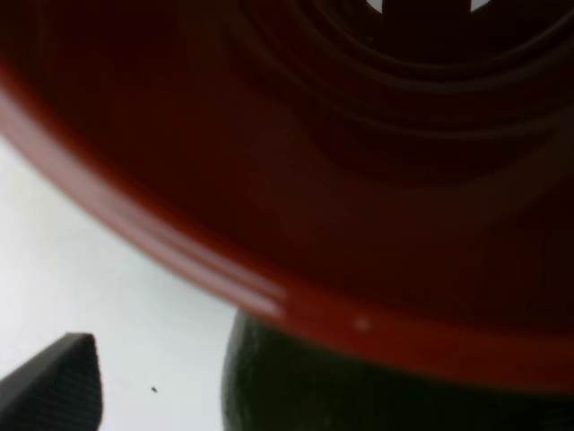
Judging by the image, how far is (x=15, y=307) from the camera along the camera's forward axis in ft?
0.517

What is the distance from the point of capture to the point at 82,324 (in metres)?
0.156

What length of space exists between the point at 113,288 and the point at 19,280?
28mm

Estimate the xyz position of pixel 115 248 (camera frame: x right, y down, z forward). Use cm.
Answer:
(-4.6, 0.8, 14.6)

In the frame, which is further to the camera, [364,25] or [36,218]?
[36,218]

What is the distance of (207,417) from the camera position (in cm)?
15.7

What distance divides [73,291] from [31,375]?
5.9 centimetres

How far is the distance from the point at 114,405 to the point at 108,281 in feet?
0.132

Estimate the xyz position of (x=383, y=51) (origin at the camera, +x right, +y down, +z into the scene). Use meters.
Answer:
(0.021, -0.037, 0.119)

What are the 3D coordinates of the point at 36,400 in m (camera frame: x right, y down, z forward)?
(-0.043, 0.031, 0.093)

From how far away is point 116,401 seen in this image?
0.531 feet

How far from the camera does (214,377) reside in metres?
0.153

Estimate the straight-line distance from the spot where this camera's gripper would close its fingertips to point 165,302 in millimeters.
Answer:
48

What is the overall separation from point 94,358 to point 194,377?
41 mm

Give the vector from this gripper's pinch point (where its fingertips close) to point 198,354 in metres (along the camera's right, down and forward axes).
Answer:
(-0.029, 0.007, 0.032)

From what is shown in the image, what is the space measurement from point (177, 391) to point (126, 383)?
16 millimetres

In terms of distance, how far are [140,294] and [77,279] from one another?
0.018 meters

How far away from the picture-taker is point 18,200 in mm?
146

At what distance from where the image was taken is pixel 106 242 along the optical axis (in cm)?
14.6

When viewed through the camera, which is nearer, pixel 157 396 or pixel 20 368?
pixel 20 368

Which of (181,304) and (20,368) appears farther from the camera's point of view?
(181,304)

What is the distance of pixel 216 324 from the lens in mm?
147

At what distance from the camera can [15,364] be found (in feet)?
0.536
